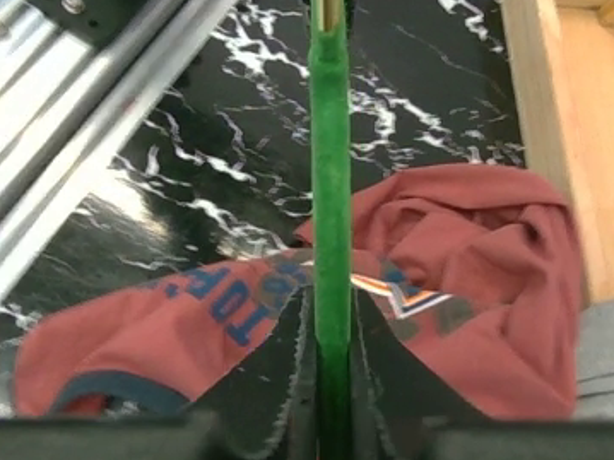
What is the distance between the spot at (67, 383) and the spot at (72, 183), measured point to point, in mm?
They're about 146 mm apart.
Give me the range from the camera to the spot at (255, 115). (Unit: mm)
I'd say 503 mm.
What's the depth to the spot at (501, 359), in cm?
I'd estimate 37.1 cm.
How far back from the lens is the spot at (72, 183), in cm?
Depth: 46.2 cm.
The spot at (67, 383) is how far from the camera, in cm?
Maybe 37.8 cm.
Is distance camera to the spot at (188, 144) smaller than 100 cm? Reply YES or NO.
YES.
